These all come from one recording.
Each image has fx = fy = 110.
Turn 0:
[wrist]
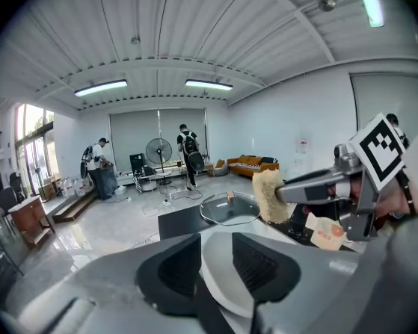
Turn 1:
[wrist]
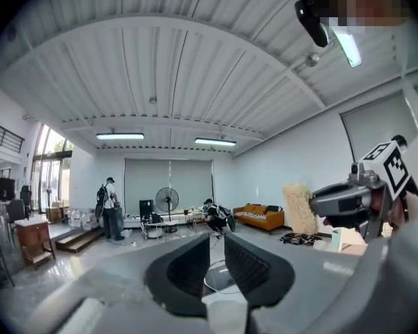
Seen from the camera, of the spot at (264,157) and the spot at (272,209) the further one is the spot at (264,157).
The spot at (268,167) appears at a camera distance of 3.03 m.
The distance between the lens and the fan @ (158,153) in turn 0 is 3.17 m.
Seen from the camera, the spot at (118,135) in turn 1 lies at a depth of 2.02 m.
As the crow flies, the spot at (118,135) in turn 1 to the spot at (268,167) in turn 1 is 3.84 m.
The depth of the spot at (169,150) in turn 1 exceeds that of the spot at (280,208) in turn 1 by 1.44 m.
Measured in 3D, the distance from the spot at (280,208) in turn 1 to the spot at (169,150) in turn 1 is 3.95 m.
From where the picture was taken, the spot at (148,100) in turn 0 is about 3.08 m away.
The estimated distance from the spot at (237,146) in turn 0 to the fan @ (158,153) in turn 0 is 2.67 m.
